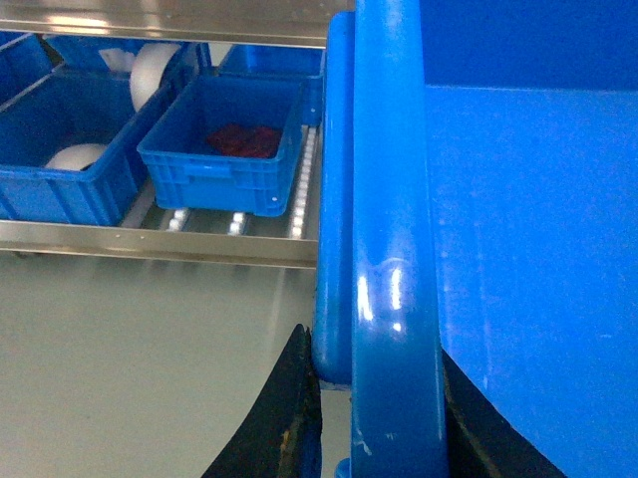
Range to the point at <561, 378> in inches? Answer in a sentence. -> The point at <561, 378> sits about 8.4 in away.
Range to the point at <588, 440> in inches? Answer in a sentence. -> The point at <588, 440> sits about 7.9 in away.
Range to the point at <232, 227> in inches? Answer in a sentence. -> The point at <232, 227> sits about 37.2 in away.
